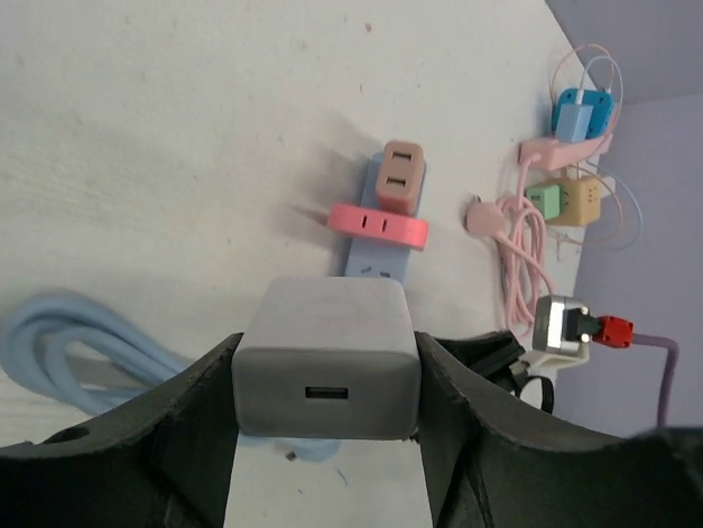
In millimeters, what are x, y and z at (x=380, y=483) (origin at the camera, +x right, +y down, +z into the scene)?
(27, 205, 404)

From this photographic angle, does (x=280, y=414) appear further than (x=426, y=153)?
No

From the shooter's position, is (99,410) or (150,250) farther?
(150,250)

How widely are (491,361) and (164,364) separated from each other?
0.199 metres

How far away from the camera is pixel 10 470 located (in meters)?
0.043

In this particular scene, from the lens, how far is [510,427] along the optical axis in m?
0.071

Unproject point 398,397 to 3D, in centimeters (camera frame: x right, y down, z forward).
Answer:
(1.3, 3.6, 11.6)

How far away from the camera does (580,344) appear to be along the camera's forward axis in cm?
28.9

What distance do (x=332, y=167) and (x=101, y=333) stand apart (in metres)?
0.188

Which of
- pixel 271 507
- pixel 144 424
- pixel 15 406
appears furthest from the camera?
pixel 271 507

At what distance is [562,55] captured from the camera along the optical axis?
22.73 inches

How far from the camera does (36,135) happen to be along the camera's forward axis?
0.666 feet

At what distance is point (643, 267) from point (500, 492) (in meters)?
0.763

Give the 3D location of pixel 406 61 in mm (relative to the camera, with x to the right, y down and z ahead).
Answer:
(47, -172, 370)

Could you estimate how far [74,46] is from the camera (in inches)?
8.25

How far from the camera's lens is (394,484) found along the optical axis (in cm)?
42.0

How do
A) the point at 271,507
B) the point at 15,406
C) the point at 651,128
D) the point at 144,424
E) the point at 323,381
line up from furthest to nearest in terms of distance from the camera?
the point at 651,128, the point at 271,507, the point at 15,406, the point at 323,381, the point at 144,424

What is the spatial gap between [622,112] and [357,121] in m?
0.657

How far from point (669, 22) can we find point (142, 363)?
28.56 inches

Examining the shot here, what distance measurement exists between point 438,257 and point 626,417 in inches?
18.32

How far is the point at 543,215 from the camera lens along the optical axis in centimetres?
52.8

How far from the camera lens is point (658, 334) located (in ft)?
2.127

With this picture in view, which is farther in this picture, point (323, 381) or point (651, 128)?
point (651, 128)
